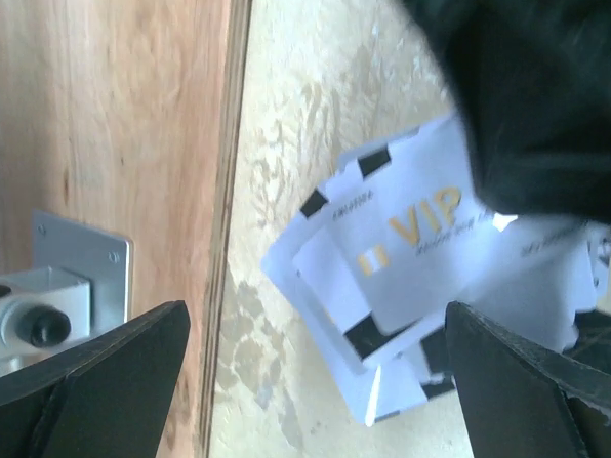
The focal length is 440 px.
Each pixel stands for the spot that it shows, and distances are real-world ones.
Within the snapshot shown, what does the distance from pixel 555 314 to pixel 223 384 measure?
0.184 meters

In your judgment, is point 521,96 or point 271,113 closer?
point 521,96

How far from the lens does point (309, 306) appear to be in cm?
18.3

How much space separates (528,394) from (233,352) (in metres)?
0.189

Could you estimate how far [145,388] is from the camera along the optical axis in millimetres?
115

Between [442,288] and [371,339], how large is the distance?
0.035 metres

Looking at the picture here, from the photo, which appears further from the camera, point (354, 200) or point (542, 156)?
point (354, 200)

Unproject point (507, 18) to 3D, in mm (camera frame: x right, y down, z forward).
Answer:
(33, -35, 71)

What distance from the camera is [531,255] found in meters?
0.136

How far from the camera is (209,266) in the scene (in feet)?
0.764

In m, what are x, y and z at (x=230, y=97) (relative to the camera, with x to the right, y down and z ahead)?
(-0.036, -0.063, 0.217)

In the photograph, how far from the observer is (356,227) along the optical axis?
163 mm

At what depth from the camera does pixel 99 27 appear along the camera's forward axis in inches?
10.09

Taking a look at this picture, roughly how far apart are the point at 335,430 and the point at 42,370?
0.160 m

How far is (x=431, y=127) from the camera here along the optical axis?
0.485ft

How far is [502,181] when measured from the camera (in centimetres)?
11.5

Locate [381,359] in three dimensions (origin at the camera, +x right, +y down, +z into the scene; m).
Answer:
(0.029, 0.050, 0.167)

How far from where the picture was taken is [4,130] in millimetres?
324

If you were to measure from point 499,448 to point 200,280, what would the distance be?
17.4 centimetres

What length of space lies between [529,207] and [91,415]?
4.55 inches

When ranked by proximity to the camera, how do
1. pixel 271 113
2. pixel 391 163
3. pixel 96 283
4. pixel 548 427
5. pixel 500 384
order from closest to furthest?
pixel 548 427
pixel 500 384
pixel 391 163
pixel 271 113
pixel 96 283

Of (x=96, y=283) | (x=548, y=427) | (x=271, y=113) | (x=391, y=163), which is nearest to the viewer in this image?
(x=548, y=427)

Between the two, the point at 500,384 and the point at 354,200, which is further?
the point at 354,200
